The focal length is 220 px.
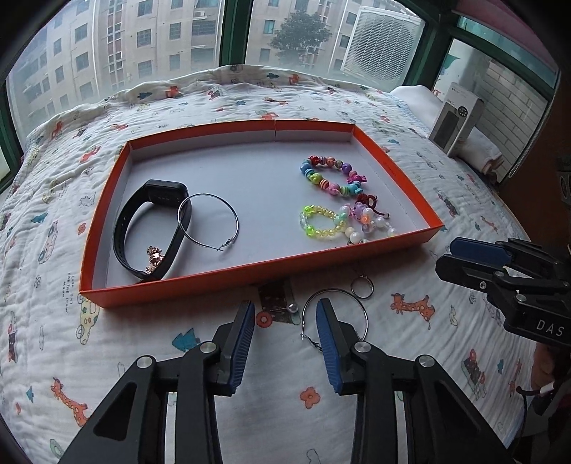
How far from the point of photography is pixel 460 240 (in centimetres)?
14.4

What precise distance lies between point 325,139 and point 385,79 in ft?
1.794

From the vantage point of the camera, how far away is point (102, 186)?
0.176 meters

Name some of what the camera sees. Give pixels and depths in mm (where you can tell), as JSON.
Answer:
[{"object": "orange tray", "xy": [186, 281], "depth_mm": 114}, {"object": "small ring", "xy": [362, 287]}, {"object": "grey-white carton", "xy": [456, 121]}, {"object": "pearl", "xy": [292, 308], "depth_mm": 143}, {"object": "hoop earring", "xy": [209, 221]}, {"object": "black wristband", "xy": [150, 228], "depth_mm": 159}]

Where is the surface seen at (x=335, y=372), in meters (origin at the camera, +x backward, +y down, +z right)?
(-0.072, 0.047, 0.019)

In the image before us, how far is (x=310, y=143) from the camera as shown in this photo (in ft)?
0.864

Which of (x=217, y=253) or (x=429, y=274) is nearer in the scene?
(x=217, y=253)

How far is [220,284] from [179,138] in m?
0.190

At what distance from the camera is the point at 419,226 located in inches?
7.85

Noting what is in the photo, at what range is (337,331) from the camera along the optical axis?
0.090 metres

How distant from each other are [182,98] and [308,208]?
35.9cm

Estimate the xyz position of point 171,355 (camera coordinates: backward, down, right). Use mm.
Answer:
(-112, 67, -72)

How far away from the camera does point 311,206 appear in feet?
0.622

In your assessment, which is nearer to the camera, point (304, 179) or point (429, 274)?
point (429, 274)

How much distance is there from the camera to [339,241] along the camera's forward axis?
0.581 feet

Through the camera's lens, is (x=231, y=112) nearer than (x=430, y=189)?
No

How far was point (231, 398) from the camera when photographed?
105 mm

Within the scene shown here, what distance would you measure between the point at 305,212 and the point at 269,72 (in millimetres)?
404
